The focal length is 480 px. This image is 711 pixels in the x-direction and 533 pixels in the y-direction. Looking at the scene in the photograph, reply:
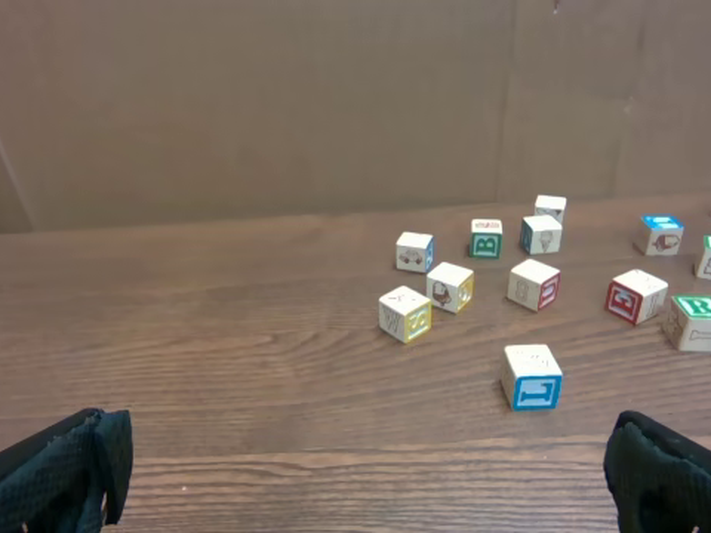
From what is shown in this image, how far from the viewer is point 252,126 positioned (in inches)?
23.78

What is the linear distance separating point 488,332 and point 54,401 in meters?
0.336

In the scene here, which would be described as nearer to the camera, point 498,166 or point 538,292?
point 538,292

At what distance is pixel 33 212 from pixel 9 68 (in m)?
0.199

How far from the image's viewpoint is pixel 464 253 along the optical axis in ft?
1.676

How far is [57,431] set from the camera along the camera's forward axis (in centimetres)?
7.9

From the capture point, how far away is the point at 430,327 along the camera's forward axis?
0.402m

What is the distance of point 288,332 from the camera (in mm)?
408

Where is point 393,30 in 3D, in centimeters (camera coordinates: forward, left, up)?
(53.9, -4.2, 26.5)

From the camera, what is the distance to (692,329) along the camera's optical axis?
349mm

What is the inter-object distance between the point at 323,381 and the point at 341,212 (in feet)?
1.042

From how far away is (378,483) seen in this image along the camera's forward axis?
277 mm

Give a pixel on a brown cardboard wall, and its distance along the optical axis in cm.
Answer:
(320, 104), 58.5 cm

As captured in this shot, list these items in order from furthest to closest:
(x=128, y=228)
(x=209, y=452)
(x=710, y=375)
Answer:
(x=128, y=228)
(x=710, y=375)
(x=209, y=452)

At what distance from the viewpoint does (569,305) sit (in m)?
0.417

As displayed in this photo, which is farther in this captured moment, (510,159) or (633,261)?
(510,159)

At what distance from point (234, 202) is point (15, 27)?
12.70 inches

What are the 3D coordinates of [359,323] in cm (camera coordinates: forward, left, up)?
(41.3, -0.3, -4.9)
